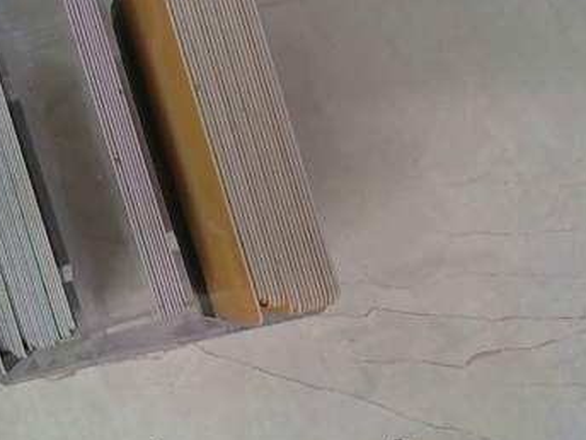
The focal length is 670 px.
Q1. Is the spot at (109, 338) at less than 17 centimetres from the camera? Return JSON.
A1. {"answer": false}

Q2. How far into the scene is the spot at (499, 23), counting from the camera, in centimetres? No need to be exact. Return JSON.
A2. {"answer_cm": 21}

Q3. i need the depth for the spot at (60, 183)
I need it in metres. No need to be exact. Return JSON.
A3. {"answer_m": 0.23}

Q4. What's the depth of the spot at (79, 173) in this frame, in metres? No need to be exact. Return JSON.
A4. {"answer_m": 0.23}

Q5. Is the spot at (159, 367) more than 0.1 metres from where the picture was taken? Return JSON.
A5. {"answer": true}

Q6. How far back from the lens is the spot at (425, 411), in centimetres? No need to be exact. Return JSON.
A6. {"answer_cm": 22}

